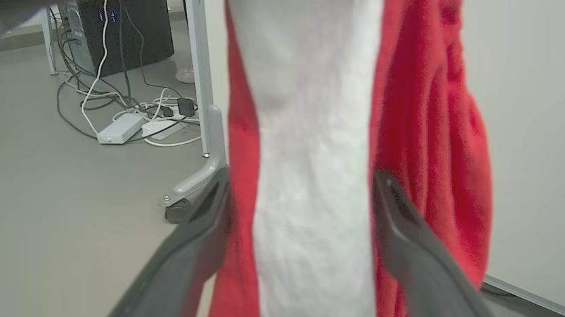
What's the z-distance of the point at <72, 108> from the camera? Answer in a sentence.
I'd say 1402 mm.
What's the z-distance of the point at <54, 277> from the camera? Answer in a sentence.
I'd say 691 mm.
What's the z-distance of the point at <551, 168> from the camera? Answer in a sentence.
I'd say 460 mm.
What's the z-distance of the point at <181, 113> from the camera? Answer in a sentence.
I'd say 1301 mm.
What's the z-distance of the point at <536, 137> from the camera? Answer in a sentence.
I'd say 455 mm.
